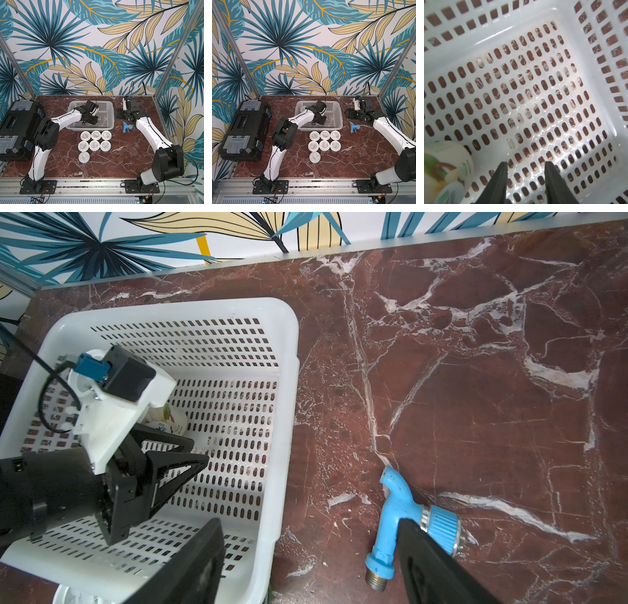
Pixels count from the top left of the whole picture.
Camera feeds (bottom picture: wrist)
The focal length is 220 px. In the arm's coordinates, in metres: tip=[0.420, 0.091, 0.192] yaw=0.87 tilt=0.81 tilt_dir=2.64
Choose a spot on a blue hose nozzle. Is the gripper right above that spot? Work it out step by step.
Blue hose nozzle: at (391, 510)
Where the gripper would land: (340, 501)
Offset right in the image ≈ 0.054 m
Offset up in the image ≈ -0.005 m
Image right, in the arm's axes = (cos(yaw), sin(yaw)) = (cos(0.87), sin(0.87)) = (0.645, 0.764)
Image up, in the arm's axes = (-sin(yaw), cos(yaw)) = (-0.764, 0.645)
Move = offset right · image right + offset up · image up = 0.054 · (0.645, 0.764) + (-0.005) · (-0.764, 0.645) = (0.039, 0.038) m
Target = tip + move = (0.420, 0.091) + (0.039, 0.038) = (0.459, 0.129) m
Length of the move = √(0.039² + 0.038²) = 0.054 m
Lined up (within 0.02 m)? 0.054 ≥ 0.02, so no
